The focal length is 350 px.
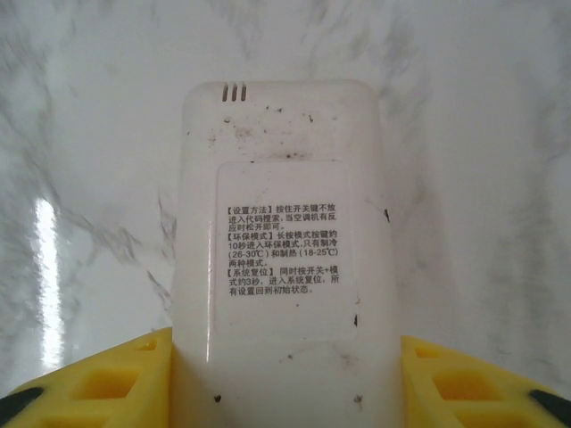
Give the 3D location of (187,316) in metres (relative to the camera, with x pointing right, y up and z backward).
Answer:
(-0.022, -0.022, -0.078)

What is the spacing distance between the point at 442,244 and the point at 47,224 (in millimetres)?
215

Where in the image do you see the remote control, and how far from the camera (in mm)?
(285, 232), 82 mm

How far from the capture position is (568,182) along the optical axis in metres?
0.220

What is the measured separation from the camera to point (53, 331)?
0.558 feet

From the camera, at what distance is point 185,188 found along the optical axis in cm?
8.7

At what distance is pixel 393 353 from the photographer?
77 millimetres

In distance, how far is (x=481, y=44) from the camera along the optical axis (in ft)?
0.763

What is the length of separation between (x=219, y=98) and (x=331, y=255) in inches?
1.93

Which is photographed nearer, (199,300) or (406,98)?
(199,300)

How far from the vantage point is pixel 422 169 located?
0.210 m

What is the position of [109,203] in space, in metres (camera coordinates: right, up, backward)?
(-0.093, 0.007, -0.185)

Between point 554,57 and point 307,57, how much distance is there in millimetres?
171

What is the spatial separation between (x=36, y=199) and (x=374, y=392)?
0.189m

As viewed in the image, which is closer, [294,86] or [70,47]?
[294,86]

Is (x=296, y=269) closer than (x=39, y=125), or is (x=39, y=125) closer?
(x=296, y=269)

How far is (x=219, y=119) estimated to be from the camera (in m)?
0.089

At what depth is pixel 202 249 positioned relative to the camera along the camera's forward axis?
0.267 ft
